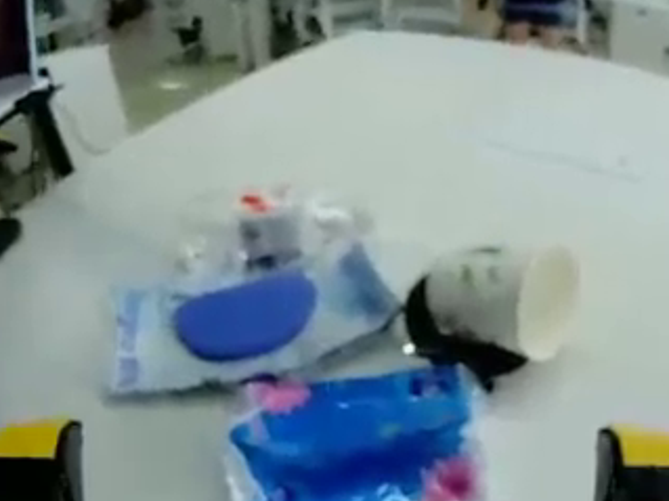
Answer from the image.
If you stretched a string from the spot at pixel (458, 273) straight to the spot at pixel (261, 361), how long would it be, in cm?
Close to 13.9 centimeters.
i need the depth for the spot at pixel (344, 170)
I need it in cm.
Close to 49.8 centimeters.
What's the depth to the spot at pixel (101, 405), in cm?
It's 27.2 centimeters away.
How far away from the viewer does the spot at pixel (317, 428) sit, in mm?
It's roughly 245 millimeters from the lens.
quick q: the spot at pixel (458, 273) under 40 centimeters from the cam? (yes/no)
yes
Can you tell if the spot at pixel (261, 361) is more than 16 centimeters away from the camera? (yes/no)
yes
